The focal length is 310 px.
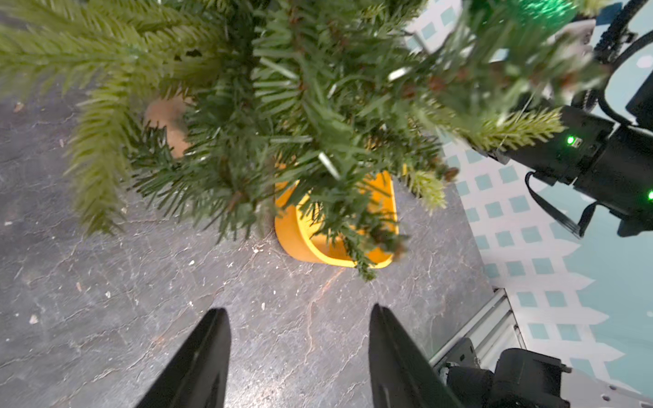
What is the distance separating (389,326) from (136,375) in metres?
0.250

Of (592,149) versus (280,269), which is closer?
(592,149)

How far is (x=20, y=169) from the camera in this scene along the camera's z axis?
0.704ft

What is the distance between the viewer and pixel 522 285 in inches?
29.04

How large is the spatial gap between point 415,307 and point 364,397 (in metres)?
0.167

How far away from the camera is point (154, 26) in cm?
12.7

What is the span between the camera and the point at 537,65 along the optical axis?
8.9cm

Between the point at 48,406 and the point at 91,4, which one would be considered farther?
the point at 48,406

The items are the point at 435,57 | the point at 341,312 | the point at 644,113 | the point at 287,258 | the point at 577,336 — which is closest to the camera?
the point at 435,57

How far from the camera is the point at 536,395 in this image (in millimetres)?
408

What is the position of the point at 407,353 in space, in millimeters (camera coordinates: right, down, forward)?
(18, 32, 77)

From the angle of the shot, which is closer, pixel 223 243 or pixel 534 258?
pixel 223 243

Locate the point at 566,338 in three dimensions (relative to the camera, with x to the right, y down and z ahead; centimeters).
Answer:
(48.2, 25.3, 70.7)

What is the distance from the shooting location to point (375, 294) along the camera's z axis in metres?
0.466

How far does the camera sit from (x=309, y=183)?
0.112 metres

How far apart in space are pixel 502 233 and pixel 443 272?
0.224 metres

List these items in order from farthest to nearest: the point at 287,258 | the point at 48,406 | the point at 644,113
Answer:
the point at 287,258 > the point at 644,113 > the point at 48,406

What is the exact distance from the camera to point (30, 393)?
196 millimetres

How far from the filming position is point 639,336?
629mm

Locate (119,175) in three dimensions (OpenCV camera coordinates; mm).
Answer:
(-80, -10, 110)

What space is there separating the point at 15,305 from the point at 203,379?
0.229 m

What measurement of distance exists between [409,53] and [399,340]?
0.091m

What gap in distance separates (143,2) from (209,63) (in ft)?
0.119
